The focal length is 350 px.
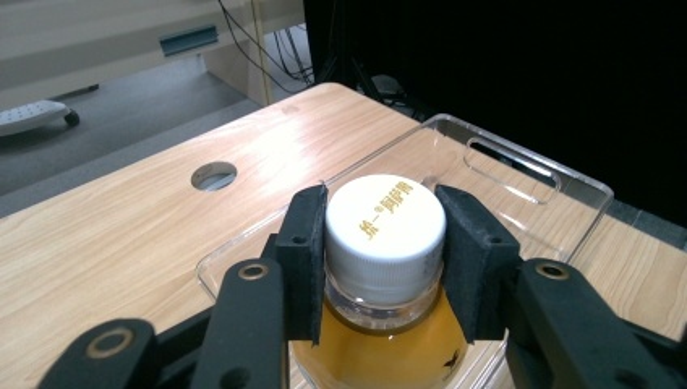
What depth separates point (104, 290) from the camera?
0.281 meters

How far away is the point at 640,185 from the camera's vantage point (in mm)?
1059

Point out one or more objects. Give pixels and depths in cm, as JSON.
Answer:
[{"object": "tea bottle", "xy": [386, 243], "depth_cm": 7.2}]

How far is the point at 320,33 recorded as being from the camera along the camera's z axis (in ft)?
4.342

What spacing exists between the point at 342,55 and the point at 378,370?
55.57 inches

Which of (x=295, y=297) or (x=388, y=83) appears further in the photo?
(x=388, y=83)

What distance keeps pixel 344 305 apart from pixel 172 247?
0.279 meters

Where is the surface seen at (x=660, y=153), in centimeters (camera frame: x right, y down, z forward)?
(89.8, -11.5, 98.4)

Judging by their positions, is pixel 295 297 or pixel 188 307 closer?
pixel 295 297

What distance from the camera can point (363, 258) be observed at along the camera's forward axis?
71 millimetres

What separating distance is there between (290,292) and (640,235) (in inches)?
14.94

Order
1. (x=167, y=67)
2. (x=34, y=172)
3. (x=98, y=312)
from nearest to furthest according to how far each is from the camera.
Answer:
(x=98, y=312)
(x=34, y=172)
(x=167, y=67)

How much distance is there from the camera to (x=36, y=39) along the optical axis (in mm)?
1011

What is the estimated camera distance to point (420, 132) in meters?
0.327

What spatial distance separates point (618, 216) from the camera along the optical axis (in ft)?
3.710

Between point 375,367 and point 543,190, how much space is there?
35.0cm

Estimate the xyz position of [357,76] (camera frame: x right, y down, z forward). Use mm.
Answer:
(61, -485, 1453)

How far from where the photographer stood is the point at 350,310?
80mm
